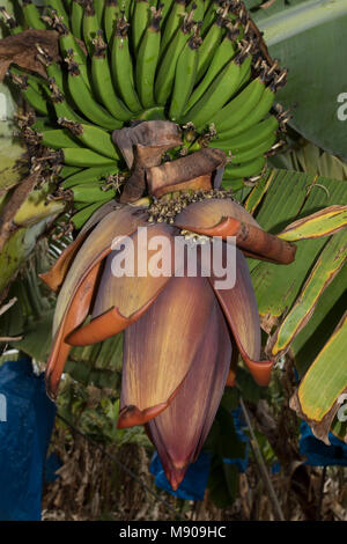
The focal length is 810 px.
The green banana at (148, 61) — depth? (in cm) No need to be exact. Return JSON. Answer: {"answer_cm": 92}
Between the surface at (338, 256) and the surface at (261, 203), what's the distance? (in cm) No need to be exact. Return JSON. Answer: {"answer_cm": 14}
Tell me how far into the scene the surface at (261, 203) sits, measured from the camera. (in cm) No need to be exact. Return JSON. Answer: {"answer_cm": 107}
